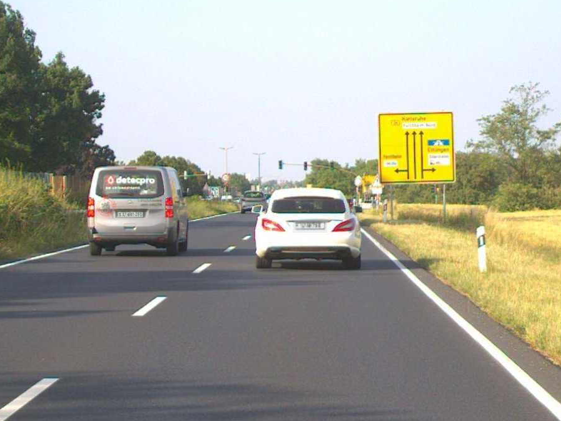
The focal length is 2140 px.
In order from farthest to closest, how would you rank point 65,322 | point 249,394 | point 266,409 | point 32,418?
1. point 65,322
2. point 249,394
3. point 266,409
4. point 32,418

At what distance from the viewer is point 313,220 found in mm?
36306

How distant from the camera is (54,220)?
54.2m

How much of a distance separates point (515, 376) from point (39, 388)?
3772mm

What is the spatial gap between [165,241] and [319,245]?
7.61 metres

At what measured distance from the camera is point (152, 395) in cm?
1530

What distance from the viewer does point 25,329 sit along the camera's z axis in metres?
22.1

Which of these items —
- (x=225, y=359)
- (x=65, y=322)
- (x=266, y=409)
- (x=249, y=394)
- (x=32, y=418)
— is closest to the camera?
(x=32, y=418)

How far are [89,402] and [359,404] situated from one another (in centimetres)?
187

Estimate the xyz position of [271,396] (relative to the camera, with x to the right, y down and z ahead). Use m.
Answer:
(-0.07, 1.31, 15.22)

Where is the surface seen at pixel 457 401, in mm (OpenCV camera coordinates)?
(1248, 1335, 15070)

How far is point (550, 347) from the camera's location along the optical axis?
1974 centimetres

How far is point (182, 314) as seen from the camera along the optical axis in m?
24.8

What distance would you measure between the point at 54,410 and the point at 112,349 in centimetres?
488

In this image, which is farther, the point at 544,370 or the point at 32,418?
the point at 544,370

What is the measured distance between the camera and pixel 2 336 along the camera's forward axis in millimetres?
21115

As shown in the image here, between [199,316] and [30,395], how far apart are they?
371 inches

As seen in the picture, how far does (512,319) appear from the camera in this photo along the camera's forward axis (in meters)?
23.8

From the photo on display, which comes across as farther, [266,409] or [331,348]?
[331,348]

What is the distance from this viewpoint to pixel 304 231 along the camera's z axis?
119ft

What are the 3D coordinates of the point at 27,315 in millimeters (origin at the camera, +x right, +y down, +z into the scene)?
(-2875, 1188, 24405)

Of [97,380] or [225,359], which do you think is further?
[225,359]

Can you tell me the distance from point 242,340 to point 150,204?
22.7 m
